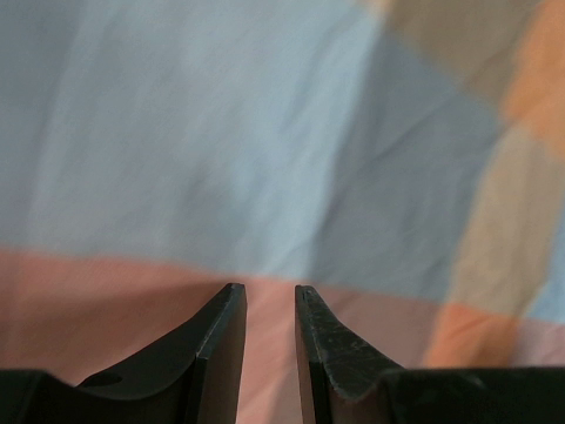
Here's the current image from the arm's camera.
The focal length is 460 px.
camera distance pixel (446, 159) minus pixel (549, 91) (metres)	-0.036
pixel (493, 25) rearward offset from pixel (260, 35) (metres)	0.069
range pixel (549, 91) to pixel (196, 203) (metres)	0.222
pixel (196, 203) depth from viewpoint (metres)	0.144
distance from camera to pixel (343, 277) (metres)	0.195
